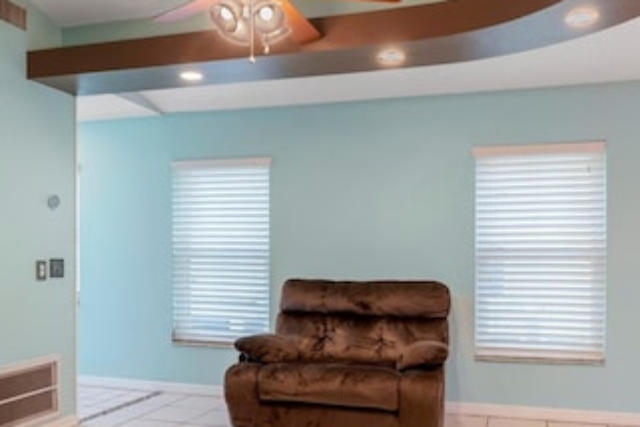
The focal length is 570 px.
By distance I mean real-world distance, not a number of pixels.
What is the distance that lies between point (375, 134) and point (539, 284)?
67.8 inches

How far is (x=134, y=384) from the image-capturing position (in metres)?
5.18

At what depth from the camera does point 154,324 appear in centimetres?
516

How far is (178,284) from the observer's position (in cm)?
515

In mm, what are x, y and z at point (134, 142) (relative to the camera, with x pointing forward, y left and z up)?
(5348, 1683, 621)

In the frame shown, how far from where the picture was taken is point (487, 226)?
14.4 feet

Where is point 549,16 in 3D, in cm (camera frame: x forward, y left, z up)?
(284, -111, 94)

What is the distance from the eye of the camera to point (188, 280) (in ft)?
16.8

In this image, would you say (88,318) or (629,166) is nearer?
(629,166)

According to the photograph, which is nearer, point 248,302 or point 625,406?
point 625,406

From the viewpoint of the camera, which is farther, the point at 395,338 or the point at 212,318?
the point at 212,318

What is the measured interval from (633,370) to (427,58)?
2650 millimetres

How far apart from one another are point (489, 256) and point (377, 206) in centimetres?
96

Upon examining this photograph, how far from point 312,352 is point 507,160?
2.06 m

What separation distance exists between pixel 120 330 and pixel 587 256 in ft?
13.3

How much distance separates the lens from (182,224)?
17.0ft

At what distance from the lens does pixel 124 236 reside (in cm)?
533

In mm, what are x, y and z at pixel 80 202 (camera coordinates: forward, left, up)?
(5437, 2226, 80)

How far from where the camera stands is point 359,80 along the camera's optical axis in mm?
4257

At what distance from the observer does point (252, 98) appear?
476 centimetres

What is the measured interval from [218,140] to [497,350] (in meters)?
2.91
